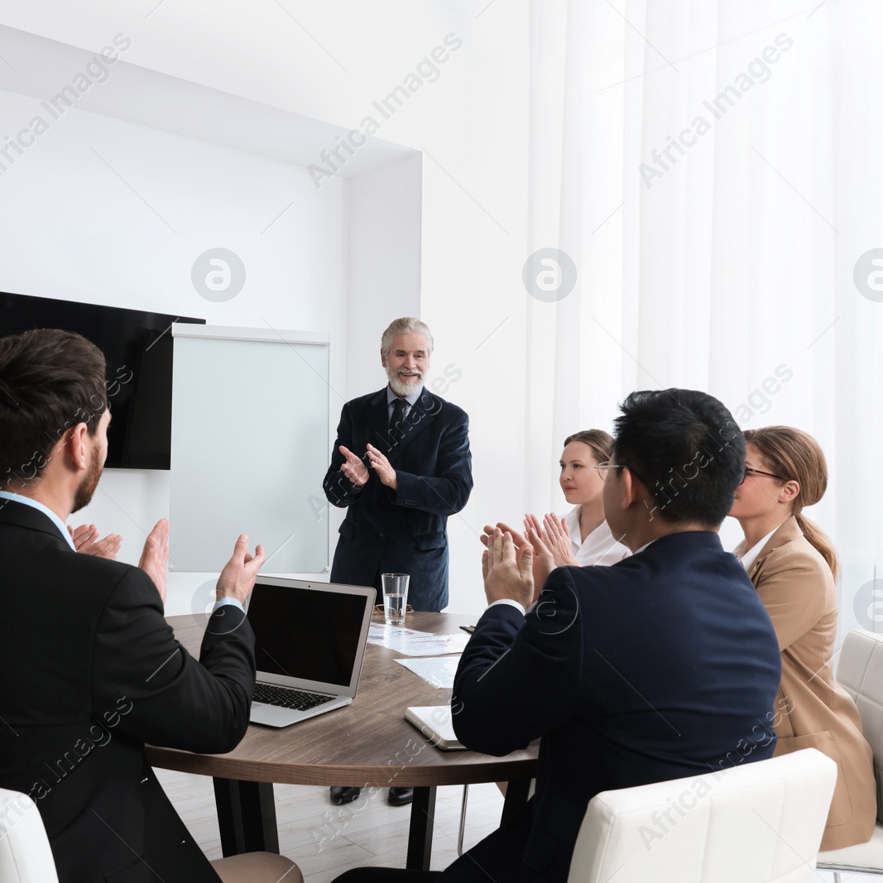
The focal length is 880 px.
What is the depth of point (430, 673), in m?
2.135
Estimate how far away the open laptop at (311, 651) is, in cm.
192.9
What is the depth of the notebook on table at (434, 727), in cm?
165.4
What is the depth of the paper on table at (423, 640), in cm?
245.3
